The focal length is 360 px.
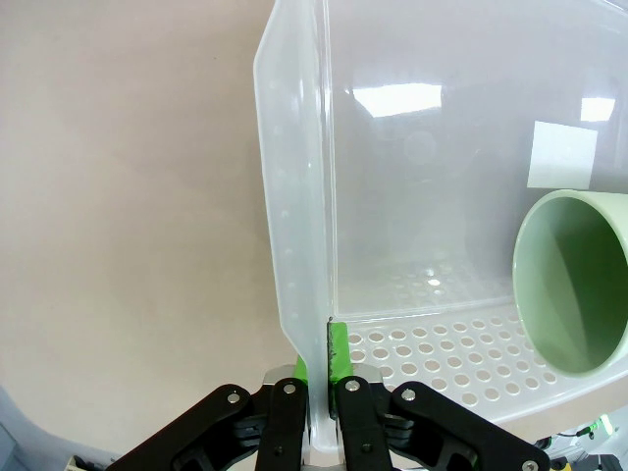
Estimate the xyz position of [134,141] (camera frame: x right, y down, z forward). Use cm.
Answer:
(-9.6, -5.3, 16.9)

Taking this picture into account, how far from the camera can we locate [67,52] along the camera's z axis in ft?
0.472

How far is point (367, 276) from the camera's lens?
19.9cm

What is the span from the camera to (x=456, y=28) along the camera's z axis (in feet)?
0.453

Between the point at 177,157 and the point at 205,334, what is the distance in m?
0.118

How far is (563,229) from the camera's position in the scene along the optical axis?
16.7 centimetres

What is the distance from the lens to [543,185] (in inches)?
6.79

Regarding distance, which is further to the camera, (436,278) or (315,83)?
(436,278)

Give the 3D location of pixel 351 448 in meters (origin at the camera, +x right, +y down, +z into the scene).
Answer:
(0.009, 0.049, 0.073)

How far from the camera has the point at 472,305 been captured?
0.675ft

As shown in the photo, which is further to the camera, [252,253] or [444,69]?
[252,253]

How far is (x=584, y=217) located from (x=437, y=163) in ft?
0.320

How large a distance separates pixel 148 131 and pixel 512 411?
237 mm

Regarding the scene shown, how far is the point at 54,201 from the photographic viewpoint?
0.185 m

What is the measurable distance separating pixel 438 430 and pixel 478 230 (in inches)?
5.27

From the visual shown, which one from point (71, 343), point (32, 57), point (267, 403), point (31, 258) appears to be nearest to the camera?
point (267, 403)

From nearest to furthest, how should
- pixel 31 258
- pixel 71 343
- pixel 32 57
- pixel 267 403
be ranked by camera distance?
pixel 267 403
pixel 32 57
pixel 31 258
pixel 71 343

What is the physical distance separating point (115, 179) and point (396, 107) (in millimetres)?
156

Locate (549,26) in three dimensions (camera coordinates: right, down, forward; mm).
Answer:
(124, -112, 132)

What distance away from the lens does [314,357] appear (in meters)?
0.107

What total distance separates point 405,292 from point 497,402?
0.272 feet

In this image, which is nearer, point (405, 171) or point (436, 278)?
point (405, 171)

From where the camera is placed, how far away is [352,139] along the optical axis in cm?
16.5
